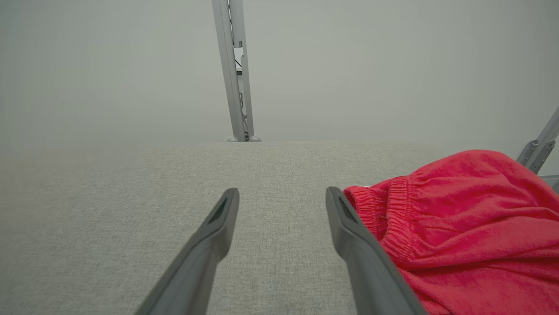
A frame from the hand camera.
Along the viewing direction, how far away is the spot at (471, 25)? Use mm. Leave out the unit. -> 518
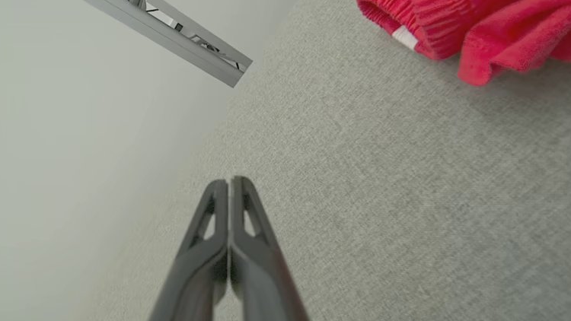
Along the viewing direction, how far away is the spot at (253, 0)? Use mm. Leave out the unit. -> 655
